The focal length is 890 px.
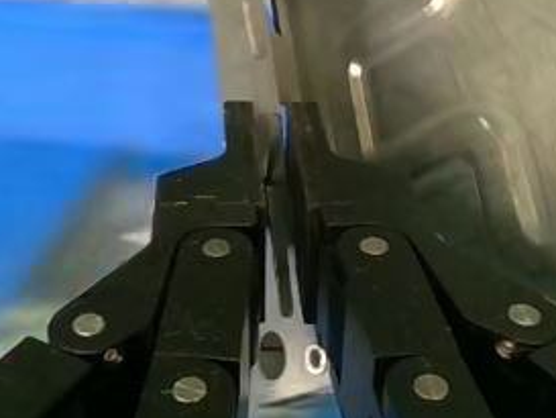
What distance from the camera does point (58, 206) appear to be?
33.3 centimetres

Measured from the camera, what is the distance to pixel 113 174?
34.2 cm

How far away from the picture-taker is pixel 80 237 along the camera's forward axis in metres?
0.322

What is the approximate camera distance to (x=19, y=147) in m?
0.357
